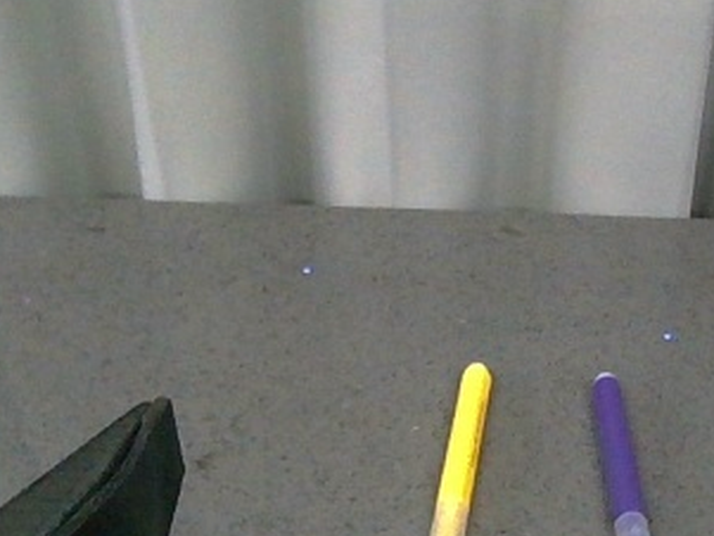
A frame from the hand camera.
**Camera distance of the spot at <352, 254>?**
approximately 24.6 inches

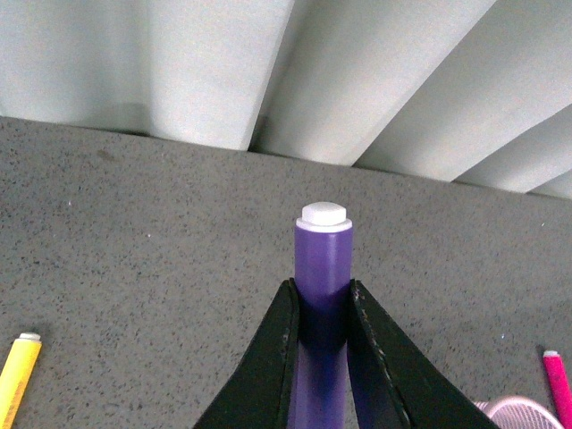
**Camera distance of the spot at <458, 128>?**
approximately 14.6 inches

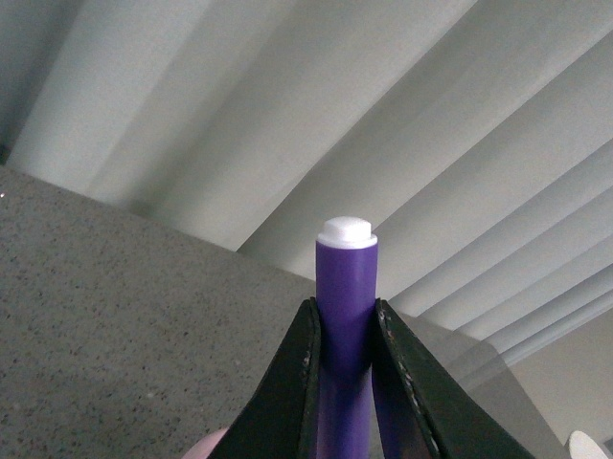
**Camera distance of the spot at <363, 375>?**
approximately 3.6 inches

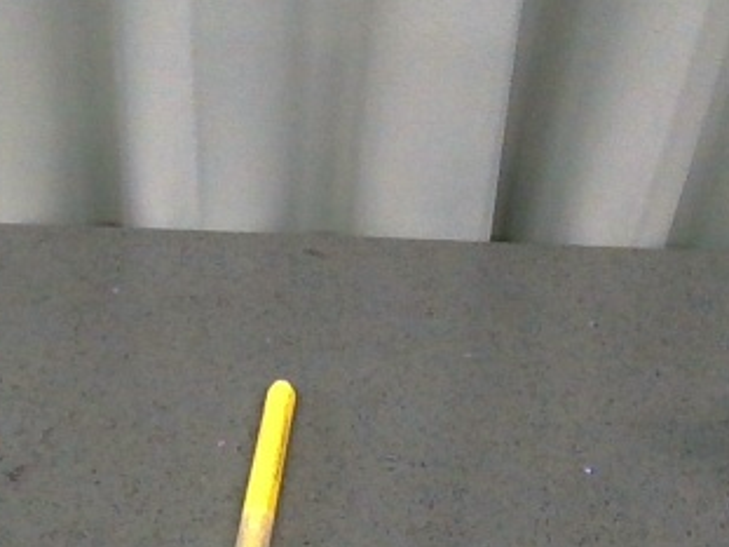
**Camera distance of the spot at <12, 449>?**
approximately 18.3 inches

